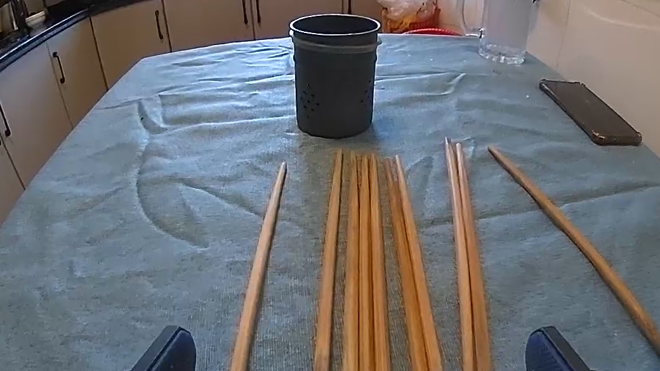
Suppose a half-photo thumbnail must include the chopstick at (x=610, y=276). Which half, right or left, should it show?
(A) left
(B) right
(B)
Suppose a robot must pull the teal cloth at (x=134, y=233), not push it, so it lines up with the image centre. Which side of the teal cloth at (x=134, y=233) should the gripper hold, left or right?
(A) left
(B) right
(B)
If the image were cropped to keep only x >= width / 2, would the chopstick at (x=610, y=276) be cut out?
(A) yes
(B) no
(B)
